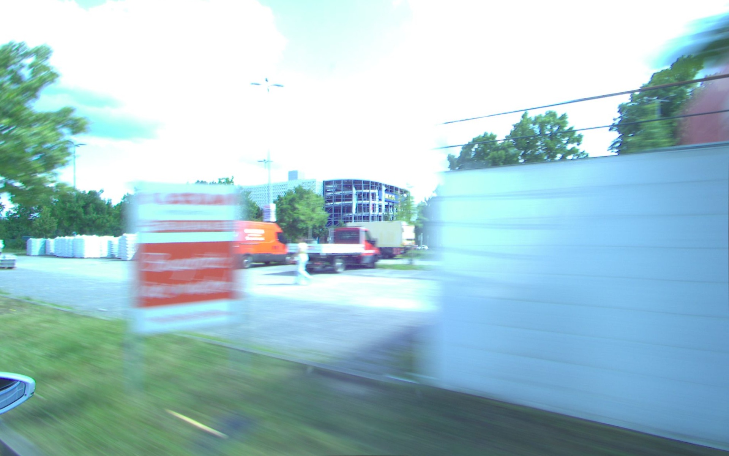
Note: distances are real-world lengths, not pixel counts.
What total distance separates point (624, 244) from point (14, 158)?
9.05m

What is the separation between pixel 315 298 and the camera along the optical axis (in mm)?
10015

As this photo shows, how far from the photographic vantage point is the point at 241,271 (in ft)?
11.2

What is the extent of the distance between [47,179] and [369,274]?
1230 cm

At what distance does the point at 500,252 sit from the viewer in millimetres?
2908

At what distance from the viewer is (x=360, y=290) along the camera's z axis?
11784 millimetres

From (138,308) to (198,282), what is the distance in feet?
17.8

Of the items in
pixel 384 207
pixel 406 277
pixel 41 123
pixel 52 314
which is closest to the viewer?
pixel 52 314

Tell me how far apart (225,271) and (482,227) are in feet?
7.39

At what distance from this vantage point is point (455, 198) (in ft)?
10.2

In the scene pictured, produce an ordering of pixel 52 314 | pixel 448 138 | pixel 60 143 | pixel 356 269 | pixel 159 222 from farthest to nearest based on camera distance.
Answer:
pixel 356 269
pixel 60 143
pixel 52 314
pixel 448 138
pixel 159 222

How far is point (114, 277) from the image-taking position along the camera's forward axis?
1505 centimetres

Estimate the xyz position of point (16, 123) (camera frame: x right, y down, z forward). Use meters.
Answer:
(-6.57, -2.01, 7.02)

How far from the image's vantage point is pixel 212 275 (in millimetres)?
3282

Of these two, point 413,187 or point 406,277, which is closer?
point 406,277

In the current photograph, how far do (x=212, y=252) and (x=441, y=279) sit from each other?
2004 millimetres

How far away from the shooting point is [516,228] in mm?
2858

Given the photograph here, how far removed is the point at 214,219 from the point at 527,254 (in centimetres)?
260

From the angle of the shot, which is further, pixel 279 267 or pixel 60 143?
pixel 279 267

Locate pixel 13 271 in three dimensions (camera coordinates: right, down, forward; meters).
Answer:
(-15.48, 1.55, 16.40)

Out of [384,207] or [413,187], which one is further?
[384,207]

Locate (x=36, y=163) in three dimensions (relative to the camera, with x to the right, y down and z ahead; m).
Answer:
(-5.77, -1.20, 6.55)

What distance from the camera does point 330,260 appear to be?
18205 millimetres
